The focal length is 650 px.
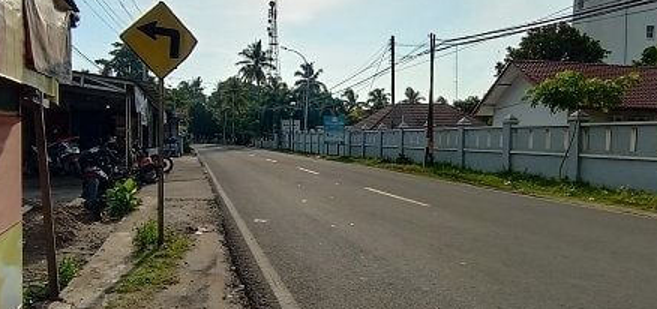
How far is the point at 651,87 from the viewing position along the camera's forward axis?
3214cm

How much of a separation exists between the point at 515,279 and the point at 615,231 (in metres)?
4.28

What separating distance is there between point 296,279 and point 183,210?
657 cm

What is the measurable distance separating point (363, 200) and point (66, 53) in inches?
354

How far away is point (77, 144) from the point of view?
21204mm

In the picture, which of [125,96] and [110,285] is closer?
[110,285]

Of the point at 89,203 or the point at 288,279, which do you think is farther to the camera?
the point at 89,203

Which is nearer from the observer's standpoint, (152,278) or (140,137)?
(152,278)

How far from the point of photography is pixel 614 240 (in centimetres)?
906

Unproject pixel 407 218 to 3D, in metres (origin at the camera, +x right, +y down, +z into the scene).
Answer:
(1.37, 1.11, 11.26)

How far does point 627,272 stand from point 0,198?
6072 millimetres

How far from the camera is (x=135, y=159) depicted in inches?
738

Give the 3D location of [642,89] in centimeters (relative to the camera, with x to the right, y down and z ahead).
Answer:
(1559, -323, 3187)

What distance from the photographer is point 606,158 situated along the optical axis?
18679mm

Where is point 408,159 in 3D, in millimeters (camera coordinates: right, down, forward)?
(4433, 295, 35673)

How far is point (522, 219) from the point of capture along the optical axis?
1126 centimetres

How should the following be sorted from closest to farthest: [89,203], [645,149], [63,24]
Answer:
[63,24] < [89,203] < [645,149]

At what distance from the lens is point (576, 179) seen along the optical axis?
2004cm

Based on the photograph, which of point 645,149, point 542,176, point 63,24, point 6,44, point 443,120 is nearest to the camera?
point 6,44

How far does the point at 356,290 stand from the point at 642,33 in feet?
161

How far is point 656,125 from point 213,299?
14.4 meters

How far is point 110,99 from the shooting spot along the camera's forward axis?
1982 centimetres

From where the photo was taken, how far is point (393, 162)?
36.1 m
